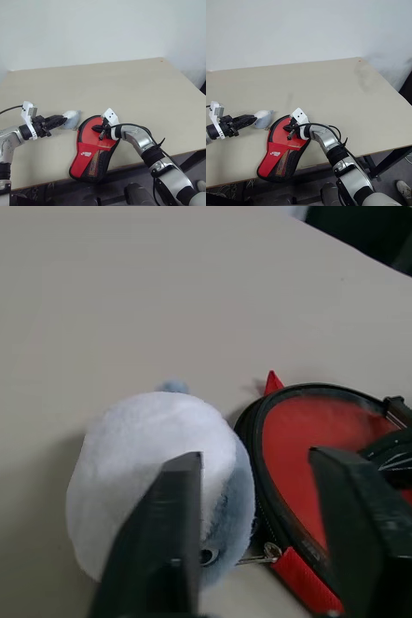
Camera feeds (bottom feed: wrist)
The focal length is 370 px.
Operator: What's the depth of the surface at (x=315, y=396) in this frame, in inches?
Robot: 10.3 in
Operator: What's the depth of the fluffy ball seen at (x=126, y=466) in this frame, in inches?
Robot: 4.7 in
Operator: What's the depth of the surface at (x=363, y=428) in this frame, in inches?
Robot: 9.9 in
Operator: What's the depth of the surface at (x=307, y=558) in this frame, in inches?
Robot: 6.1 in
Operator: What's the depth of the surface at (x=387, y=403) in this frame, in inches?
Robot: 10.5 in
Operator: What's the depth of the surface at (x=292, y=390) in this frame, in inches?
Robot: 9.8 in
